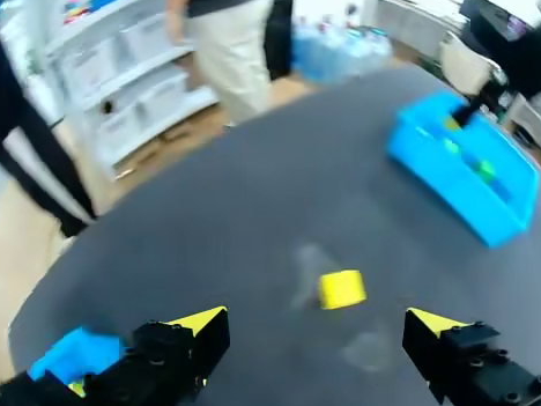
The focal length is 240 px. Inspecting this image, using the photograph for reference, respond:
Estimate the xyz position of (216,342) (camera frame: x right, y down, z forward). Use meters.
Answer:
(-0.026, 0.061, 0.094)

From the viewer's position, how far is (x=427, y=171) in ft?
0.92

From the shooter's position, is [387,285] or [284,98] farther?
[284,98]

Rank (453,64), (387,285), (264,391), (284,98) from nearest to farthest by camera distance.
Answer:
(264,391) → (387,285) → (453,64) → (284,98)

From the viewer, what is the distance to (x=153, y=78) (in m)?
1.16

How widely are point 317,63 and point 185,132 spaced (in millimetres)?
982

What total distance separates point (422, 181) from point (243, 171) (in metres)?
0.26

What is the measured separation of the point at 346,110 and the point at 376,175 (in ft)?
0.48

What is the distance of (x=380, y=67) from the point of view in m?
1.43

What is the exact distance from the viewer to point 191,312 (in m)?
0.23

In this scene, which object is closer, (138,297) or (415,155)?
(138,297)

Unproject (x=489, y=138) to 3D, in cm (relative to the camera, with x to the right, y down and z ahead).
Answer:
(35.4, -12.1, 27.3)

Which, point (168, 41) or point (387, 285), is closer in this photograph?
point (387, 285)

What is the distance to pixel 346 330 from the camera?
211 millimetres

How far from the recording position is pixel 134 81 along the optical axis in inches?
45.65

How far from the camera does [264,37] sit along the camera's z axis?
1.31 metres

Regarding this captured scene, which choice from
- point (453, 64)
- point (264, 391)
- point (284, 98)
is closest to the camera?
point (264, 391)

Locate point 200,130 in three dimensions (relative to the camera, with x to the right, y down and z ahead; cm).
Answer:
(-44.3, -44.8, 142.3)

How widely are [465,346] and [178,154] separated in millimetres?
1454

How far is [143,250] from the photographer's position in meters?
0.27

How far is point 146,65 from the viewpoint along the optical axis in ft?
3.17

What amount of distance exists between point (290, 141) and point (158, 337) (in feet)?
1.04

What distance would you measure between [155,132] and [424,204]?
4.632ft
